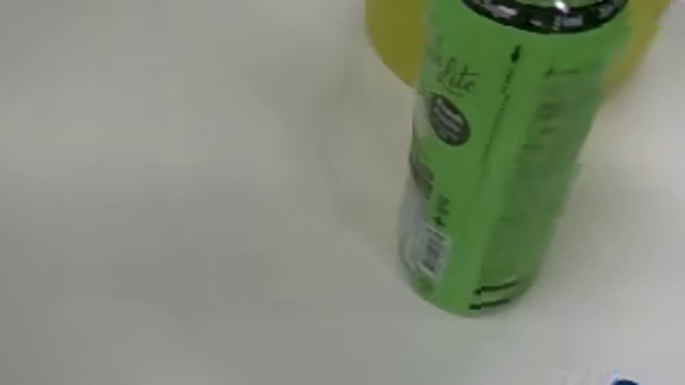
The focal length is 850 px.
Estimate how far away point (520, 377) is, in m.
0.346
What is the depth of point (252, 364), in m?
0.353
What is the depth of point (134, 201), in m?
0.411
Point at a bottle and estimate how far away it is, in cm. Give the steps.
Position in the image: (522, 37)
Edge pixels: (428, 32), (599, 96)
Apparent size = sqrt((599 - 428)**2 + (96 - 32)**2) = 183 px
Actual size ~ 5.8 cm
Distance = focal length * actual size / apparent size = 850 * 5.8 / 183 = 26.9 cm
